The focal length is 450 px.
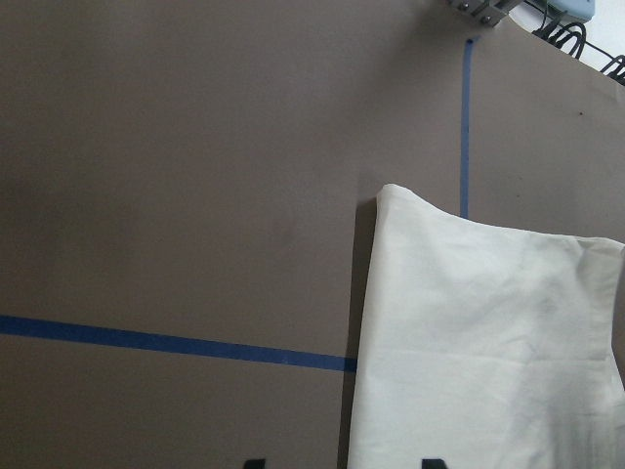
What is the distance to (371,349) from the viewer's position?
34.7 centimetres

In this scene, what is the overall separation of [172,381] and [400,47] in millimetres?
354

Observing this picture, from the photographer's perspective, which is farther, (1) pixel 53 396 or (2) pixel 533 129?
(2) pixel 533 129

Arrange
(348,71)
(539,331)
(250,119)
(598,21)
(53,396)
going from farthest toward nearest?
(598,21)
(539,331)
(348,71)
(250,119)
(53,396)

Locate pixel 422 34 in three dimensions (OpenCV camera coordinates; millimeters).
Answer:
(108, -201, 451)

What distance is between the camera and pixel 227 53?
0.348 meters

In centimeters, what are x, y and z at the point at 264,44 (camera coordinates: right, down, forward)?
(-3.9, -15.5, 36.5)

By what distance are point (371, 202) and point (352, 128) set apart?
0.066m

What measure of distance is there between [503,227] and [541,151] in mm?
121

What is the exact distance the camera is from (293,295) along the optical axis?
332mm

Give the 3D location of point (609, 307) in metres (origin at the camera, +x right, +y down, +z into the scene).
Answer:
(0.321, 0.076, 0.490)

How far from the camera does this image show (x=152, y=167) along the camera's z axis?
0.305m

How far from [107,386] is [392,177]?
269mm

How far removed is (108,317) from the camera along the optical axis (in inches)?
10.81

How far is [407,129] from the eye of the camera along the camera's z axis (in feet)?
1.365

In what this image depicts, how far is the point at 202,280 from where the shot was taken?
30.4 cm

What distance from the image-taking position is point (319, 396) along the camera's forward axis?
32.5 cm

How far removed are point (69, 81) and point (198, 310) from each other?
0.170 m

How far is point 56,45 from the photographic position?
29.3 centimetres

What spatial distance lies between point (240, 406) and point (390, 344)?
0.410ft

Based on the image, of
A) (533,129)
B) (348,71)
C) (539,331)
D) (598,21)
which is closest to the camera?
(348,71)

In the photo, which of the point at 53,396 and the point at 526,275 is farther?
the point at 526,275

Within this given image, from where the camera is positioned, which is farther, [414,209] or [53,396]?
[414,209]
